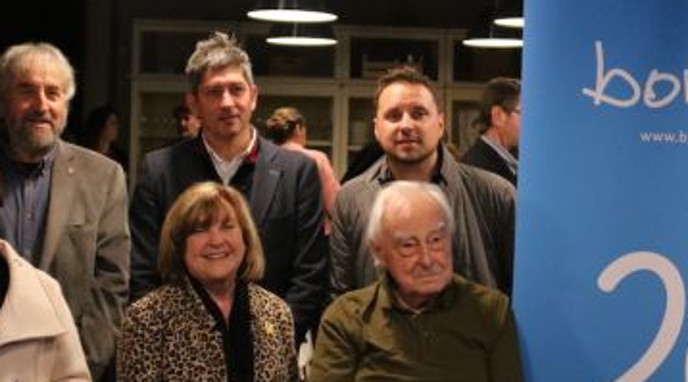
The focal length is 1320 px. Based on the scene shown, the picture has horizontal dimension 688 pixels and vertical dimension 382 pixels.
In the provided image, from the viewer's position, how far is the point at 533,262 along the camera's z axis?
329 cm

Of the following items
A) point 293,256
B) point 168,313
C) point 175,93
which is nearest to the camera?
point 168,313

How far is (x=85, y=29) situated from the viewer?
9.85m

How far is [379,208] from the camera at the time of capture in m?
3.15

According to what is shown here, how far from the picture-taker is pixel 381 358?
3.08 meters

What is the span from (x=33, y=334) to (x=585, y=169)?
4.59 ft

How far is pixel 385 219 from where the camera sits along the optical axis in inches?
122

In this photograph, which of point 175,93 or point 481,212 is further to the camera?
point 175,93

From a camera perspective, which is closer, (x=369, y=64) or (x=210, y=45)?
(x=210, y=45)

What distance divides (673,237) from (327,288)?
37.9 inches

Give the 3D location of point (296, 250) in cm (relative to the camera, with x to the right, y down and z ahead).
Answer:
(-13, 17, 368)

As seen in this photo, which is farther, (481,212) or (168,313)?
(481,212)

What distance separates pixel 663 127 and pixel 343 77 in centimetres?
658

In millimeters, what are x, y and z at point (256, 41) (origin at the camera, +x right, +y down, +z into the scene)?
(-651, -1113, 9823)

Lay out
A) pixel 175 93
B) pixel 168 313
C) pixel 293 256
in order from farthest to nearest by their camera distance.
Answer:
pixel 175 93, pixel 293 256, pixel 168 313

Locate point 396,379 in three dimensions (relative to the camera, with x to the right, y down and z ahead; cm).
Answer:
(12, 44, 304)

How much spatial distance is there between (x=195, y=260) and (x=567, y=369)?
0.96 m

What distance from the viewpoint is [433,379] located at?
9.94ft

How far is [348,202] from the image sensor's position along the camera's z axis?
3594 millimetres

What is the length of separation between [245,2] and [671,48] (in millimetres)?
7041

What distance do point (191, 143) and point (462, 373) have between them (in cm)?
112

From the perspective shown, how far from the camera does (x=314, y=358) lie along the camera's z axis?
3.14 meters

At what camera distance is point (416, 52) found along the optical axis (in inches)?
392
